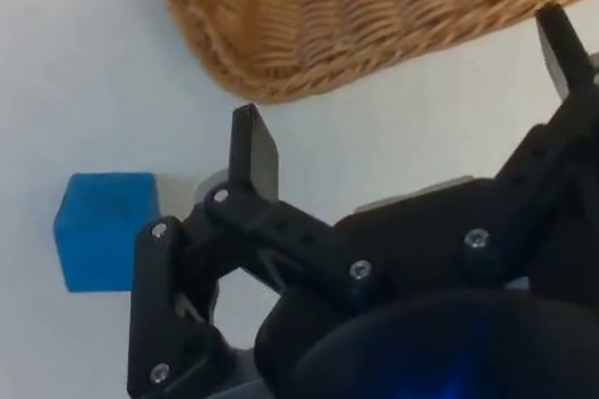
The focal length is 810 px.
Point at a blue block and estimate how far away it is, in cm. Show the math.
Position in the image: (106, 208)
Endpoints: (106, 174), (106, 291)
Size in the image = 291 - 174 = 117 px
True size ≈ 6.7 cm
Distance from the camera = focal length · true size / size in the image = 810 · 6.7 / 117 = 46.4 cm
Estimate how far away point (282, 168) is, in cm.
47.2
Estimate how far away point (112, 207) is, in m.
0.45
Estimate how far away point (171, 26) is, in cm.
41.7
